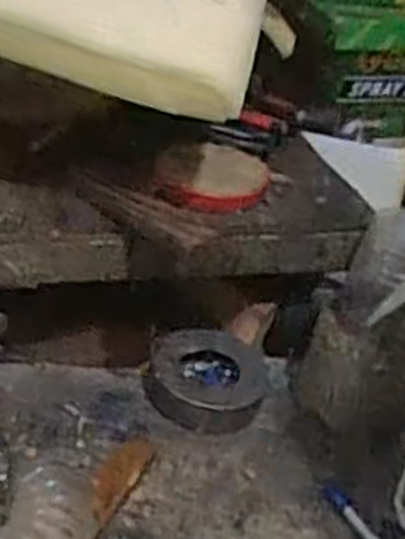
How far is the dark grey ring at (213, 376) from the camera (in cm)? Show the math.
Endpoints: (143, 382), (268, 382)
Actual span: about 11.5 cm
Span in pixels = 268 - 143 = 125 px
Focal length: about 900 px
Distance = focal length * actual span / span in pixels = 900 * 11.5 / 125 = 82.8 cm
